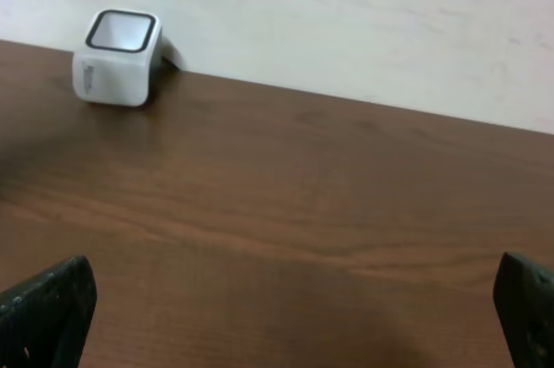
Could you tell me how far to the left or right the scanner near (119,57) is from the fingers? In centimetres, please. Approximately 20 centimetres left.
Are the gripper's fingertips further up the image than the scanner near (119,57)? No.
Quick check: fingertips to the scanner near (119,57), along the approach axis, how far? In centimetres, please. 39 centimetres.
